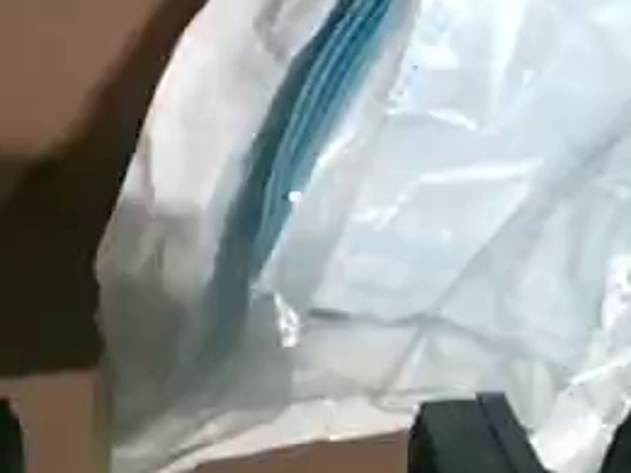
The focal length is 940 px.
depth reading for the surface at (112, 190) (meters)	0.153
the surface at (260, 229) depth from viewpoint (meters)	0.152
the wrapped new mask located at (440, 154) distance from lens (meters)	0.168
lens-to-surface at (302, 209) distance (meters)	0.150
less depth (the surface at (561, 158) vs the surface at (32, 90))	surface at (32, 90)
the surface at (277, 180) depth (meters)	0.149
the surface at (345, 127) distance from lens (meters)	0.149
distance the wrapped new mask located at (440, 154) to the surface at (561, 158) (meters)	0.035
